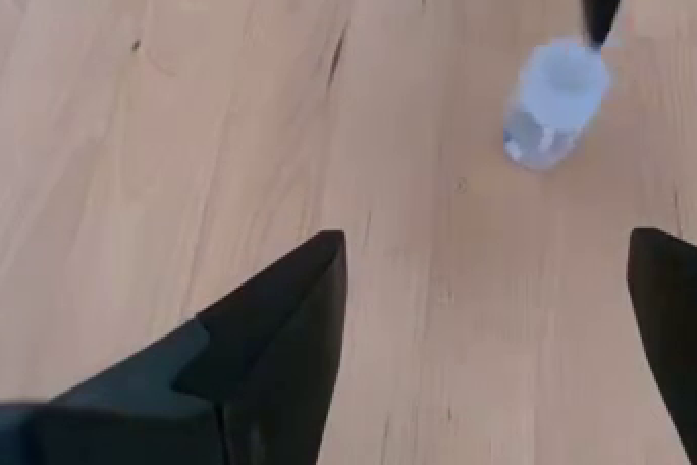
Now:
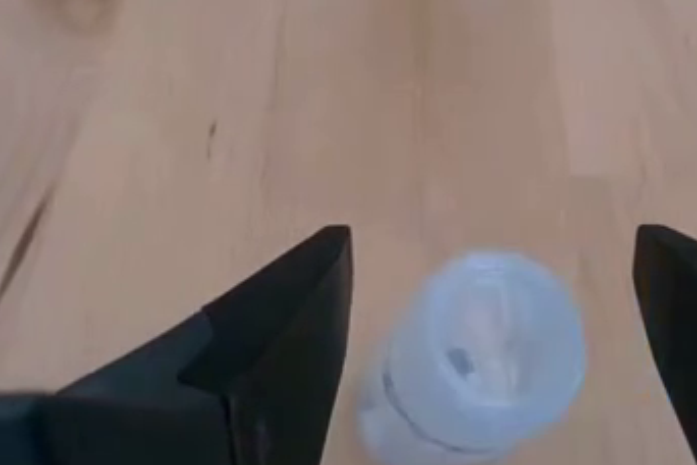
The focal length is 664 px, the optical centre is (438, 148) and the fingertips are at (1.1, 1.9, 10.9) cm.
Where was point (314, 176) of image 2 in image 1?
[483, 28]
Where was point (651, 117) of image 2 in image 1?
out of view
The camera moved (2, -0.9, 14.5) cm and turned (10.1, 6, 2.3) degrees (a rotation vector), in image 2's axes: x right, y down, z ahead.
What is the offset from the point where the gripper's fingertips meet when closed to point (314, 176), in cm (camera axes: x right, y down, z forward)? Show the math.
In image 1: (483, 28)
Lens distortion: small
Corrected for the turn = (483, 28) rotated by (-10.1, -6, -2.3) degrees = (411, 146)
Disparity in x = 411 − 314 = 97 px
Pixels from centre = 411 − 438 = -27 px
Depth = (focal length × move right − pixels from centre × move ahead) ÷ disparity = (664 × 2 − (-27) × 14.5) ÷ 97 = (1328 − (-391.5)) ÷ 97 = 1719.5 ÷ 97 = 17.7 cm
Right of the camera = (x − centre x) × depth ÷ focal length = (314 − 438) × 17.7 ÷ 664 = -3.3 cm
Down from the camera = (y − centre y) × depth ÷ focal length = (176 − 148) × 17.7 ÷ 664 = 0.7 cm
From the fingertips = (right, down, depth) − fingertips = (-3.3, 0.7, 17.7) − (1.1, 1.9, 10.9) = (-4.4, -1.2, 6.8) cm
Between the fingers? no
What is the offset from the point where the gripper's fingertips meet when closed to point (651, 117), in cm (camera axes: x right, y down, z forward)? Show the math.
In image 1: out of view, so can't triangulate
Depth ≈ 22.9 cm
Right of the camera = (x − centre x) × depth ÷ focal length = (651 − 438) × 22.9 ÷ 664 = 7.3 cm
Down from the camera = (y − centre y) × depth ÷ focal length = (117 − 148) × 22.9 ÷ 664 = -1.1 cm
From the fingertips = (right, down, depth) − fingertips = (7.3, -1.1, 22.9) − (1.1, 1.9, 10.9) = (6.2, -3.0, 12.0) cm
Between the fingers? no
